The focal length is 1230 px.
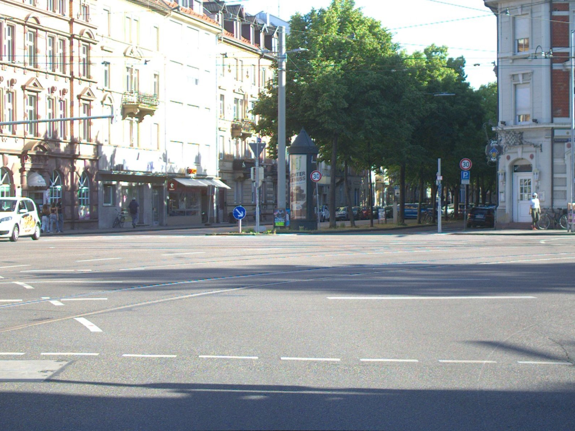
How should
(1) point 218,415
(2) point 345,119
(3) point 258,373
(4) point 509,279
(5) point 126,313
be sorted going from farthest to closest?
(2) point 345,119 → (4) point 509,279 → (5) point 126,313 → (3) point 258,373 → (1) point 218,415

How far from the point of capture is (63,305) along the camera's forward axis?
1576 cm

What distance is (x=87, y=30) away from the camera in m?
73.6

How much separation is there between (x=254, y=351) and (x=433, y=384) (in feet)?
7.07

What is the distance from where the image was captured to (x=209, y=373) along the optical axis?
10119 millimetres

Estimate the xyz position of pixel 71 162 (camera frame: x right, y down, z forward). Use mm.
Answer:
(-12604, -3059, 71795)

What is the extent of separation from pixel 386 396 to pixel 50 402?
7.93 feet

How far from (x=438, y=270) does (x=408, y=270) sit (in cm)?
56

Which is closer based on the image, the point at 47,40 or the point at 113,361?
the point at 113,361

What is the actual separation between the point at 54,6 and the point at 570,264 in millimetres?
51236

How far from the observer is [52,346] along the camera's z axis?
11.5 metres

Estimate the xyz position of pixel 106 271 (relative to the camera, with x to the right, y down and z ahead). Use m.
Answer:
(-3.28, 1.02, 22.36)

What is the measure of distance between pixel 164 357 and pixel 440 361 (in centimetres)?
249

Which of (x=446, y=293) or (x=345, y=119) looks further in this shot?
(x=345, y=119)

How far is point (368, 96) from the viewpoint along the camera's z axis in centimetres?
6904

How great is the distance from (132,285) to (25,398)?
33.6 feet

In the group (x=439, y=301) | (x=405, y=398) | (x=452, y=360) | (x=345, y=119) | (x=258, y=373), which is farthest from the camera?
(x=345, y=119)

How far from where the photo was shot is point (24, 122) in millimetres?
57969

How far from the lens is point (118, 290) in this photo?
717 inches

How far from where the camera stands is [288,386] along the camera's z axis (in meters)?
9.54

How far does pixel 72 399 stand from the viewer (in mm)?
8673

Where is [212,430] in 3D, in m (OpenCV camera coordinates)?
(-0.48, 1.35, 7.79)

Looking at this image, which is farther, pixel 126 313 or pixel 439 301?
pixel 439 301
